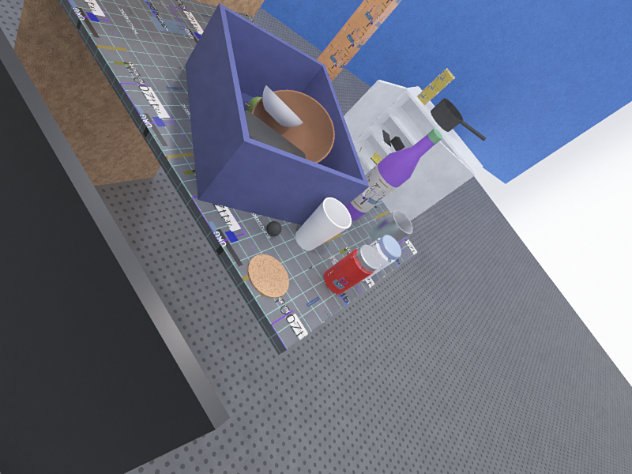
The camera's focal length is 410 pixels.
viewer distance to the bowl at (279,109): 792 mm
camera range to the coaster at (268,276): 768 mm
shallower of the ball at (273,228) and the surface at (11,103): the surface at (11,103)
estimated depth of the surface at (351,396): 1927 mm
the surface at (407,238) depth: 1201 mm
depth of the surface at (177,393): 430 mm
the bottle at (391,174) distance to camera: 946 mm
